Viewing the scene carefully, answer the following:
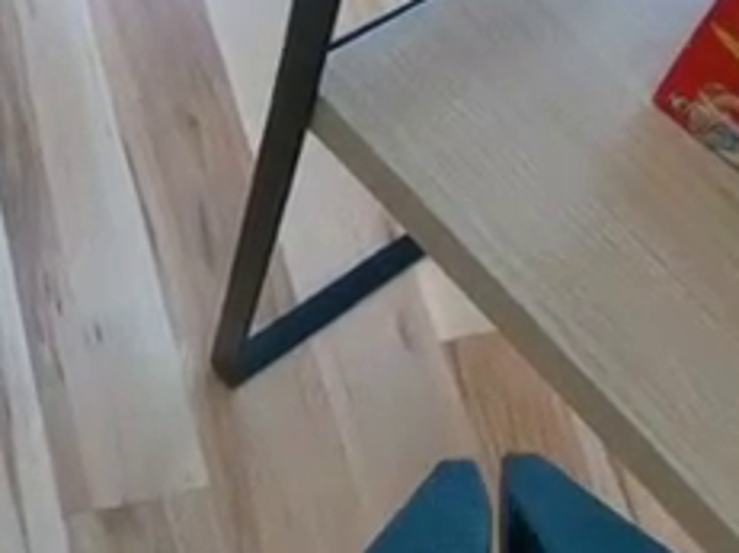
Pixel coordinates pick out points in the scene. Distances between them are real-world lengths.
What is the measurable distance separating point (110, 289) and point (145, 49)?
103 mm

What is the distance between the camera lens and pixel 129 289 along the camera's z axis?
34.4 cm

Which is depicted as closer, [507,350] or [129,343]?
[129,343]

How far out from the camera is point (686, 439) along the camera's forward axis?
7.50 inches

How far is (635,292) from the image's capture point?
0.204 metres

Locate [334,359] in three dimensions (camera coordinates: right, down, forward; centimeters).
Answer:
(-1.1, 2.8, 34.8)

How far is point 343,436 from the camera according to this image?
1.098 feet

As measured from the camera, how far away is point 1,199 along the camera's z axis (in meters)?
0.349

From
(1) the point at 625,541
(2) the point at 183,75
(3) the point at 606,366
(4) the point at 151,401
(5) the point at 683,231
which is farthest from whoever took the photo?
(2) the point at 183,75

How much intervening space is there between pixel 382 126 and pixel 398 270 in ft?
0.532

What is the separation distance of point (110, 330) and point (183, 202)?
55 millimetres

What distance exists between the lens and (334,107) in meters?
0.210

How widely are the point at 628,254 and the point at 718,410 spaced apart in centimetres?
3.6

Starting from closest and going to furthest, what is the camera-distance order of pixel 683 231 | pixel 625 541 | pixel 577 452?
pixel 625 541 < pixel 683 231 < pixel 577 452

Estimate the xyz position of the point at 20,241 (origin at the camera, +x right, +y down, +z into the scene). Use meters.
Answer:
(-0.113, -0.011, 0.343)

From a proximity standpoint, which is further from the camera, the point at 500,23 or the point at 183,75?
the point at 183,75

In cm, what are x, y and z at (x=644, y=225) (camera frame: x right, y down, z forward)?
(5.7, -1.0, 21.3)

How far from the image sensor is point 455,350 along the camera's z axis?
0.361 metres

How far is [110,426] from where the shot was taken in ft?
1.046

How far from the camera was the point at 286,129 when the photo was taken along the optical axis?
222 mm

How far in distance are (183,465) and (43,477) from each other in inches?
1.62

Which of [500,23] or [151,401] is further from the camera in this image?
[151,401]

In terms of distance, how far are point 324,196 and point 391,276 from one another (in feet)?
0.129
